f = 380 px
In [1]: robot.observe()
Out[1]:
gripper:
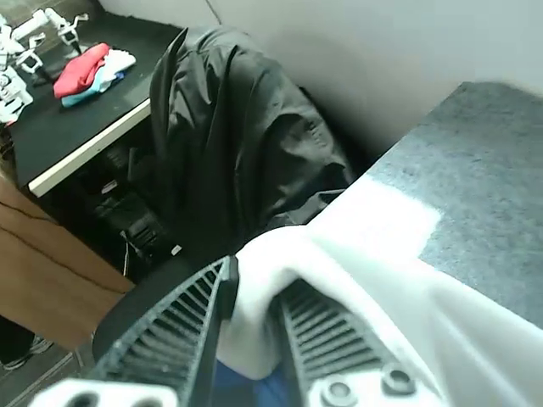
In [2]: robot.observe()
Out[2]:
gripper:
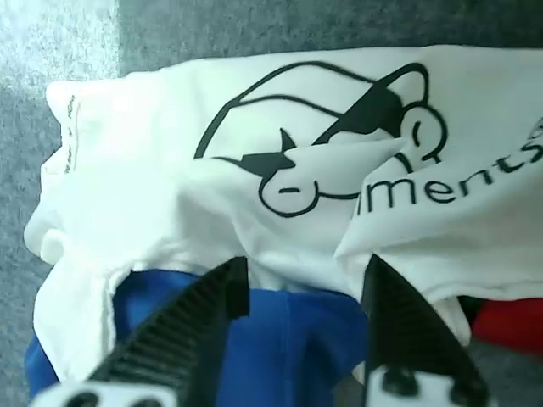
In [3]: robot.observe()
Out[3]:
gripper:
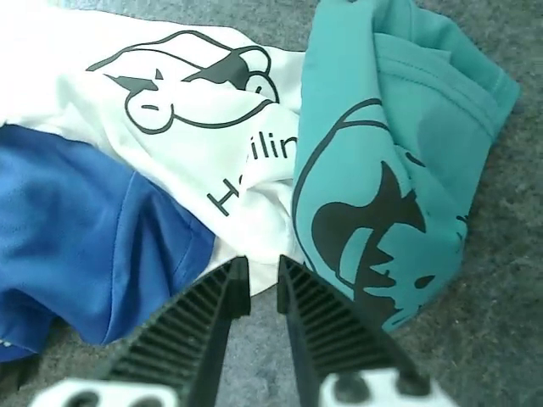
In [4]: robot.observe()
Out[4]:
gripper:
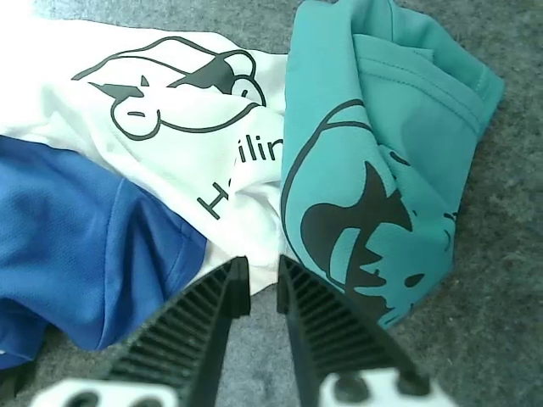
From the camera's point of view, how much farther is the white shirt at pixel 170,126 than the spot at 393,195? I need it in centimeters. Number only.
6.2

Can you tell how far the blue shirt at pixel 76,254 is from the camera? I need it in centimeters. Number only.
20.5

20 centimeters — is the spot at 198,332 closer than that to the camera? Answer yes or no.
Yes.

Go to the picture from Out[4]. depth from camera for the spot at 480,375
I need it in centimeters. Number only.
23.8

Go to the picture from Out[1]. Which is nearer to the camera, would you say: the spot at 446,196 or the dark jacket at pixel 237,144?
spot at 446,196

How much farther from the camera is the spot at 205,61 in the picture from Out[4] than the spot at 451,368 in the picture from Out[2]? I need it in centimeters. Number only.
15.1

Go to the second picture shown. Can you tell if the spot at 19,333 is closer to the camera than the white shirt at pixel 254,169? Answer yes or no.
No.

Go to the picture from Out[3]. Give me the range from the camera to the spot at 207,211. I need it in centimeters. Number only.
23.0

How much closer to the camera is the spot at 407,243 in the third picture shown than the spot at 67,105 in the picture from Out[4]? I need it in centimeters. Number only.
3.7

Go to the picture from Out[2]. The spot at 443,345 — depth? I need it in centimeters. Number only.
8.7

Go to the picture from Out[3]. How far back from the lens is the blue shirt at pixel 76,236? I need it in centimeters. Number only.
20.3

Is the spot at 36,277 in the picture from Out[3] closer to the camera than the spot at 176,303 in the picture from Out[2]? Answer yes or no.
No.

